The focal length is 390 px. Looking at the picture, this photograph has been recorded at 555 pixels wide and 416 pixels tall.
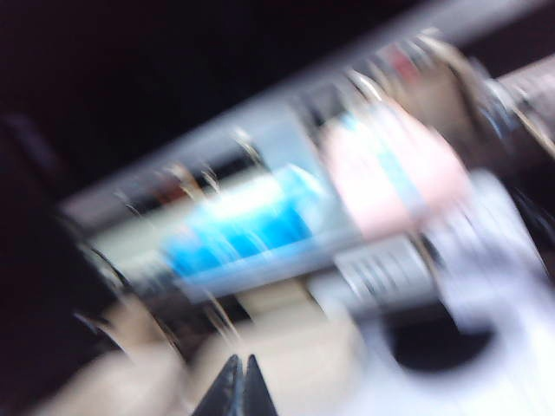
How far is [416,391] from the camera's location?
35.2 centimetres

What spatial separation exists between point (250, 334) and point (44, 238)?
1.091 feet

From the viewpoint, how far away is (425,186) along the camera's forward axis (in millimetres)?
343

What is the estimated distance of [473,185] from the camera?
1.295 feet

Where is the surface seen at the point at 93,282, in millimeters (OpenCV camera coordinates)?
(-283, 113, 593)

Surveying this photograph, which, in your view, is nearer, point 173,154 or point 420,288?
point 420,288

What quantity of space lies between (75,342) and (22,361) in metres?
0.078

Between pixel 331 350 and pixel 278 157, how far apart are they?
251mm

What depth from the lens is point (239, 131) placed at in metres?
0.441

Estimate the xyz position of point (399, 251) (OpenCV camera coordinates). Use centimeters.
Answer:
(11.1, 4.3, 37.4)

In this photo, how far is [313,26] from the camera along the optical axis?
15.02 inches

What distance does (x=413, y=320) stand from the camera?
0.405m

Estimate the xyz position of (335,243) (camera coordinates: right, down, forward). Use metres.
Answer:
(0.054, 0.037, 0.404)

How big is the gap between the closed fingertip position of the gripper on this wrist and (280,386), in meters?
0.381

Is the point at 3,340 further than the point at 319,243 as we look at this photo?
Yes

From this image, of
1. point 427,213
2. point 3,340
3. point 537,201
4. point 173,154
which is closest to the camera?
point 427,213

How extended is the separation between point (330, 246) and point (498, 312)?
15.9 centimetres

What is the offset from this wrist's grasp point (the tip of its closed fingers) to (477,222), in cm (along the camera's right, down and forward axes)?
(17.5, -2.4, 24.3)

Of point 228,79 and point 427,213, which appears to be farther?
point 228,79

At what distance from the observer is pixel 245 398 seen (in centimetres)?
8.2

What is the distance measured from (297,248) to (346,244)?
60 millimetres

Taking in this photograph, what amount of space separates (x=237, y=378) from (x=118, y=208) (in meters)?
0.516

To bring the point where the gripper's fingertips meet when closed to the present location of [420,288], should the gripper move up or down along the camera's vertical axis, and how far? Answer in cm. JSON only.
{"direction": "down", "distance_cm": 4.3}

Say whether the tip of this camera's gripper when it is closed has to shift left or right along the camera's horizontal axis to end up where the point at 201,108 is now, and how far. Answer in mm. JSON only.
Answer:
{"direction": "left", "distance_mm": 83}

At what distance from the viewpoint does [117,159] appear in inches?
20.18

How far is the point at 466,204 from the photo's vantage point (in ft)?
1.154

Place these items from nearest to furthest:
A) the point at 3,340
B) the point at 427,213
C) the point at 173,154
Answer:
the point at 427,213, the point at 173,154, the point at 3,340
